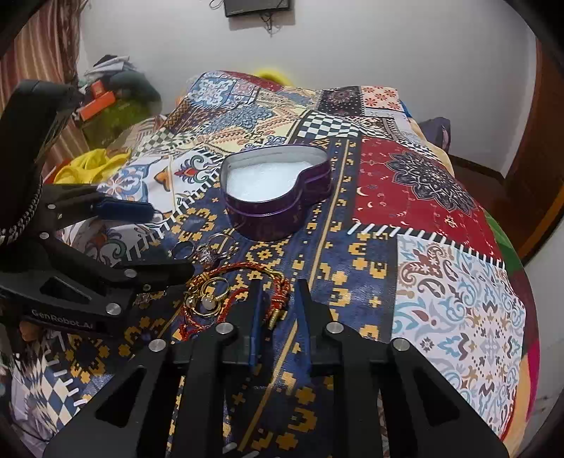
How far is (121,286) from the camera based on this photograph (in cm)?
9.0

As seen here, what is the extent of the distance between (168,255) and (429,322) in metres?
0.19

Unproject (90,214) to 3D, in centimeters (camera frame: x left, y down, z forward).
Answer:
(14.4, -1.5, 12.5)

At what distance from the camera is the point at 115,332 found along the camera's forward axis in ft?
0.23

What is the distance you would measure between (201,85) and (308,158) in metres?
0.58

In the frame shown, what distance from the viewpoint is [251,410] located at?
75 millimetres

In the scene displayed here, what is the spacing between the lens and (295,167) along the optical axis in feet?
0.60

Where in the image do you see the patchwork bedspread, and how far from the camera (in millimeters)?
(423, 197), 163 millimeters

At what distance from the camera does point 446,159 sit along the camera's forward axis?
348 mm

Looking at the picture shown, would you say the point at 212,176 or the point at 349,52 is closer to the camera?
the point at 212,176

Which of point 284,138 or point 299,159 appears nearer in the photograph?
point 299,159

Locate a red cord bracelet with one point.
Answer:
[278, 298]

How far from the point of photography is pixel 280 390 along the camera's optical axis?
8.2 centimetres

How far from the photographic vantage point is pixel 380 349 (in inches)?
2.59

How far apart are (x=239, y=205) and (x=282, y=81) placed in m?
1.38

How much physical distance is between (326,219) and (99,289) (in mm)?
157

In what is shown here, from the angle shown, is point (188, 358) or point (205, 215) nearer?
point (188, 358)

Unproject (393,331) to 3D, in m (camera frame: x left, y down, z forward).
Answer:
(-0.062, 0.051, 0.092)

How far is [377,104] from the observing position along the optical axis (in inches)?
20.24
